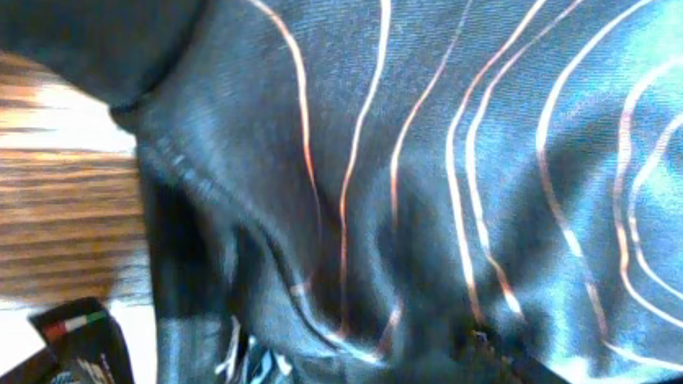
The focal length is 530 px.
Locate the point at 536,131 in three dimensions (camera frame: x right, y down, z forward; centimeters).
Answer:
(3.2, -1.0, 8.9)

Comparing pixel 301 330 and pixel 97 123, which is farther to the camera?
pixel 301 330

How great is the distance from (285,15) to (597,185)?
6.2cm

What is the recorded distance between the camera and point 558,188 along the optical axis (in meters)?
0.094

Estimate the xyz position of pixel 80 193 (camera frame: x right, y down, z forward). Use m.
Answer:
(-0.039, 0.000, 0.077)

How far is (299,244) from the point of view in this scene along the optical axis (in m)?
0.084

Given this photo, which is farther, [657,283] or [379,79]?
[657,283]

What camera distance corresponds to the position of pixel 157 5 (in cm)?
6.3

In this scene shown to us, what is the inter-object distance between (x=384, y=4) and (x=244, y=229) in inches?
1.53

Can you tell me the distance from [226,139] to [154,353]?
54 mm

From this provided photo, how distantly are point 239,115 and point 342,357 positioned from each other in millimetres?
51

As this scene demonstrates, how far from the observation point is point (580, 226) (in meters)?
0.097

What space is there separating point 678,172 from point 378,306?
0.057 m

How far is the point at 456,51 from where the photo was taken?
7.8 cm

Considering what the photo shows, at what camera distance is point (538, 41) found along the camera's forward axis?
8.2 centimetres

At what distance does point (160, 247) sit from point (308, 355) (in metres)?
0.033

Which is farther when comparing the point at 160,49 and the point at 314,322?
the point at 314,322

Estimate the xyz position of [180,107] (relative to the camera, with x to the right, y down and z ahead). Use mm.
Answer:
(-22, -11, 69)

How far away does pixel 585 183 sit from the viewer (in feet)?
0.309

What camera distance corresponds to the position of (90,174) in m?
0.076

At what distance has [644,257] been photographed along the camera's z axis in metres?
0.103
